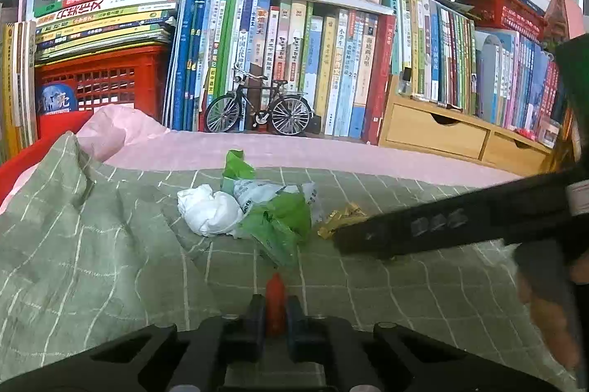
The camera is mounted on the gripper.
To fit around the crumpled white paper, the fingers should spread 4.1 cm.
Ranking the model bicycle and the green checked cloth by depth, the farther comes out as the model bicycle.
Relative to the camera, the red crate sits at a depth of 36.4 cm.
